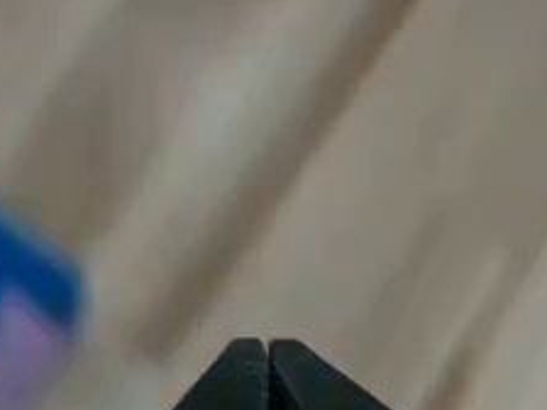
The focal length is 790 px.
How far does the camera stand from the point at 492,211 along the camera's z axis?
30.5cm

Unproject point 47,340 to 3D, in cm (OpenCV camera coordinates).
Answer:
(-7.0, 4.2, 23.7)

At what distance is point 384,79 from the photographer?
0.952 ft

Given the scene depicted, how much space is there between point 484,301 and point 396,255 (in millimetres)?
41

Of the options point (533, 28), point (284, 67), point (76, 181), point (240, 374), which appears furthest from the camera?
point (533, 28)

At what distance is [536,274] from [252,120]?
127 mm

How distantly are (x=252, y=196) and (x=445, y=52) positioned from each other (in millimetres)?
94

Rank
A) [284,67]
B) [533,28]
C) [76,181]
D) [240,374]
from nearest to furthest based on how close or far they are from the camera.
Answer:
[240,374], [76,181], [284,67], [533,28]

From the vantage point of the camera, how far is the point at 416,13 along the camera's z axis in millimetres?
297

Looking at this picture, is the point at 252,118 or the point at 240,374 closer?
the point at 240,374

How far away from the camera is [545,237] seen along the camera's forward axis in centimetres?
31.3

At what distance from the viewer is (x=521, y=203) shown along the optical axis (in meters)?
0.310

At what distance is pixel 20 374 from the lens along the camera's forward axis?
0.766ft

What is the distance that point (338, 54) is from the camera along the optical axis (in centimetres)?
28.4

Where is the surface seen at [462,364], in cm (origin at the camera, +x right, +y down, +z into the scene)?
(6.9, 5.9, 29.6)

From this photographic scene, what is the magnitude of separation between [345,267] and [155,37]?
0.102 meters

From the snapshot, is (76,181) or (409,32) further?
(409,32)

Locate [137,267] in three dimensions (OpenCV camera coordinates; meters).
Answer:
(-0.044, 0.020, 0.252)

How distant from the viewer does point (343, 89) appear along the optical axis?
0.284 meters

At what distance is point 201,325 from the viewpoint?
25.9cm

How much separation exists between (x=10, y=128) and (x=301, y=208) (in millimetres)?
100

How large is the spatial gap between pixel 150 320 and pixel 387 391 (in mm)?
91

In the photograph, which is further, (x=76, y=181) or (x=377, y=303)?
(x=377, y=303)
